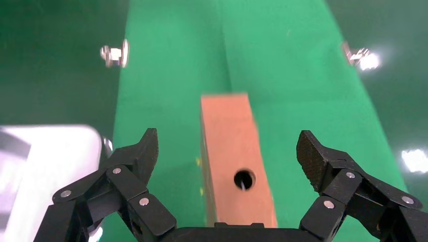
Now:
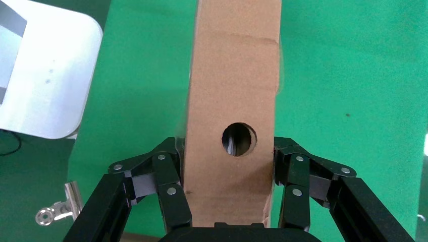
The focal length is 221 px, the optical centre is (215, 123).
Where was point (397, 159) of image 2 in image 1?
[378, 174]
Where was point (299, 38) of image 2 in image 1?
[265, 102]
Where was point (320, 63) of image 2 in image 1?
[287, 116]
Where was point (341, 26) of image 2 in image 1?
[293, 87]
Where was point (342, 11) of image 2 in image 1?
[289, 76]
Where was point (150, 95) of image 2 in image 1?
[158, 177]
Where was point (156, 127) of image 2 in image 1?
[169, 203]
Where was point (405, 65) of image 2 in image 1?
[349, 102]
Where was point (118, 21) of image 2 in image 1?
[121, 124]
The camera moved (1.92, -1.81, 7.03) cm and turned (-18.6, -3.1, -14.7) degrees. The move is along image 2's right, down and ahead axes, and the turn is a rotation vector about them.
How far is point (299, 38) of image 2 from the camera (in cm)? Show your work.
Match in image 1: (265, 102)
Lens distortion: small
Corrected for the turn = (265, 102) rotated by (18.6, 3.1, 14.7) degrees = (296, 41)
Shift in x = 296 - 299 = -3 px, too small to triangulate
Depth ≈ 40.0 cm
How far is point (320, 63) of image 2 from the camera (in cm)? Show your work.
Match in image 1: (287, 116)
Lens distortion: small
Corrected for the turn = (287, 116) rotated by (18.6, 3.1, 14.7) degrees = (314, 63)
Shift in x = 314 - 320 = -6 px, too small to triangulate
Depth ≈ 39.6 cm
